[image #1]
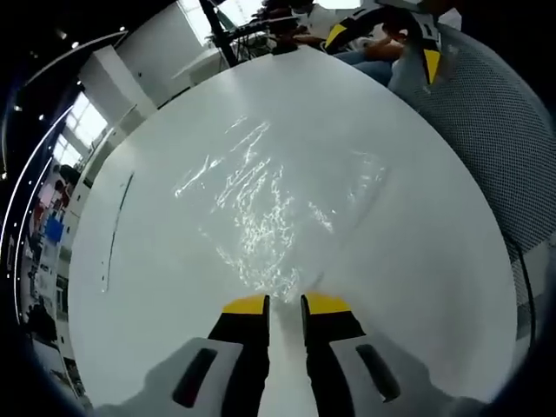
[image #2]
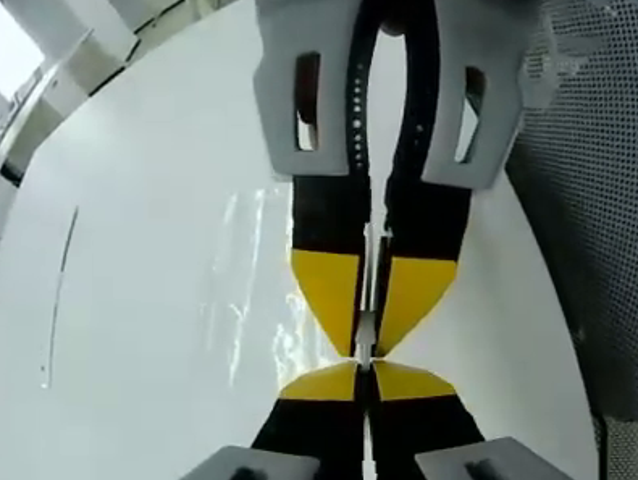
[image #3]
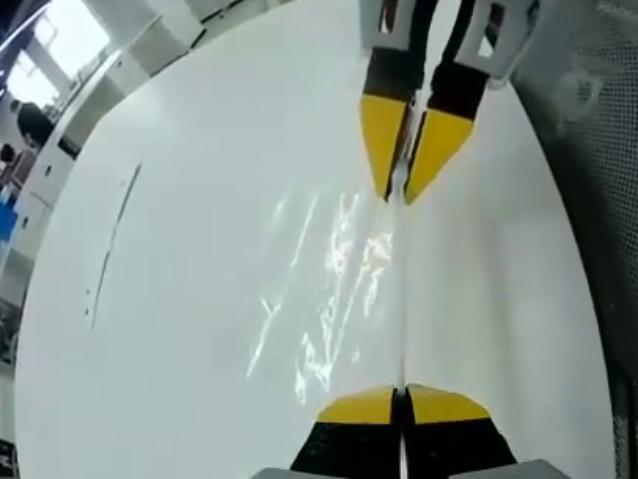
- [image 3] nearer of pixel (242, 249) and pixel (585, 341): Pixel (585, 341).
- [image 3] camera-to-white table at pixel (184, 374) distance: 29 centimetres.
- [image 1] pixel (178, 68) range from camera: 275 centimetres.
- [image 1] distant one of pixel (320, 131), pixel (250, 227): Pixel (320, 131).
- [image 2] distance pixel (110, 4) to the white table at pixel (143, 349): 461 centimetres.
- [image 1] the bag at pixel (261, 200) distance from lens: 19 centimetres.
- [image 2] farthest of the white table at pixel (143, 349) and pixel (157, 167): Pixel (157, 167).
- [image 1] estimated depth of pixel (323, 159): 19 centimetres.
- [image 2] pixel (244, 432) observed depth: 22 centimetres.
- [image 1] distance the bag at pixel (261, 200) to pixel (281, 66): 43 centimetres.
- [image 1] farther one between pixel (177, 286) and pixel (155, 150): Pixel (155, 150).
